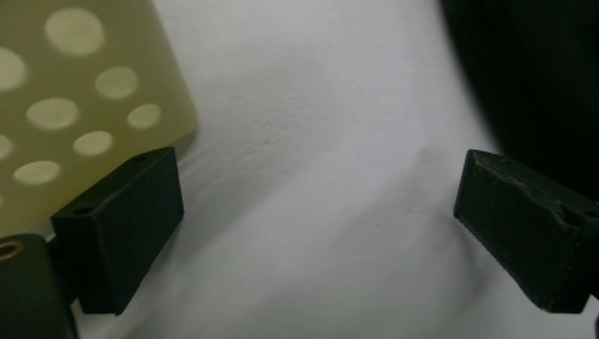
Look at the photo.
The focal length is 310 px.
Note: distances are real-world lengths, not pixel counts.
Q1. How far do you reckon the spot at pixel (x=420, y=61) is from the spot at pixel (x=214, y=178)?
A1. 9.8 centimeters

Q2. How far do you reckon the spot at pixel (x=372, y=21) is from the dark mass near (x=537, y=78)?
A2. 7.4 centimeters

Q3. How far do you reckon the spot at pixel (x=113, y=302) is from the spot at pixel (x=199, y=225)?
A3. 3.7 centimeters

